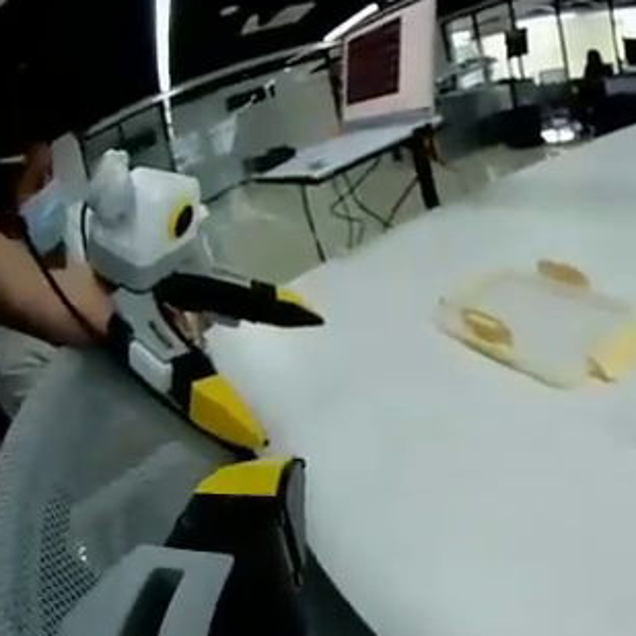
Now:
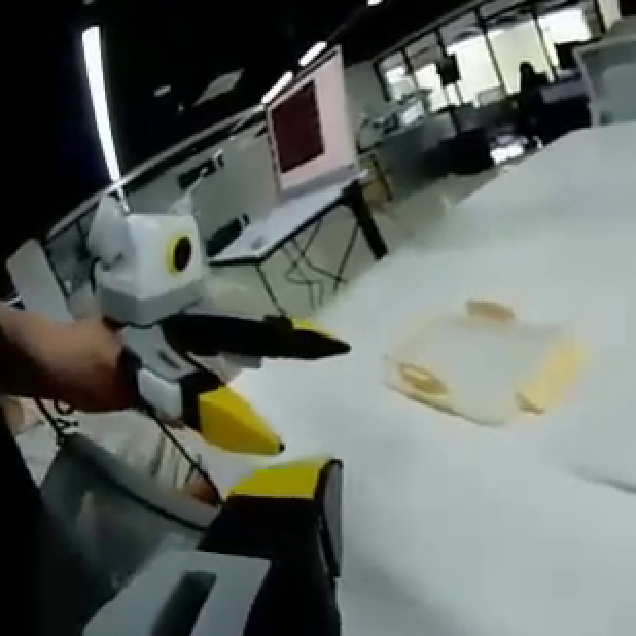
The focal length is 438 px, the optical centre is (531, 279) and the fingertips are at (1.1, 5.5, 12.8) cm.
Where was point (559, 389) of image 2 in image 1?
[630, 362]
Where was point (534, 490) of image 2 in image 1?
[598, 458]
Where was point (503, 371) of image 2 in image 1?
[574, 334]
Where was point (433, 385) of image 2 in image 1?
[500, 334]
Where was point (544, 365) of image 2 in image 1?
[617, 336]
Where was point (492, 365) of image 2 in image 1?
[563, 327]
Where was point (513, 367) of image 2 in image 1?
[586, 332]
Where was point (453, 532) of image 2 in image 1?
[509, 489]
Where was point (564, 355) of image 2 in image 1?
[634, 330]
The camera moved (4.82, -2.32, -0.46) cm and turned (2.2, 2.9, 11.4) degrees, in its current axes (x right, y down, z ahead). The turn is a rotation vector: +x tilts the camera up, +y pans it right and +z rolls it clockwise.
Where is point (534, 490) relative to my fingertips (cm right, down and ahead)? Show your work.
Match in image 1: (598, 458)
Lens distortion: too large to triangulate
Depth by eye ~ 24.7 cm
Right of the camera ~ 0.2 cm
Down from the camera ~ 13.0 cm
From the fingertips = (right, down, depth) - fingertips = (0.2, 13.0, 24.7) - (1.1, 5.5, 12.8) = (-0.9, 7.5, 11.9) cm
If I closed now, would that point be between the fingertips? no
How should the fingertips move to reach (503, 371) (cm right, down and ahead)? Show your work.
Match in image 1: (574, 334)
Lens distortion: small
Corrected for the turn = (574, 334) rotated by (-2.2, -2.9, -11.4) degrees = (564, 343)
Shift in x = 564 - 503 = 61 px
Pixels from centre = 564 - 531 = 33 px
Depth = (focal length * move right - pixels from centre * move ahead) / shift = (438 * 4.82 - 33 * (-0.46)) / 61 = (2111.16 - (-15.18)) / 61 = 2126.34 / 61 = 34.9 cm
Right of the camera ~ -2.3 cm
Down from the camera ~ 7.5 cm
From the fingertips = (right, down, depth) - fingertips = (-2.3, 7.5, 34.9) - (1.1, 5.5, 12.8) = (-3.4, 2.0, 22.1) cm
If I closed now, would that point be between the fingertips? no
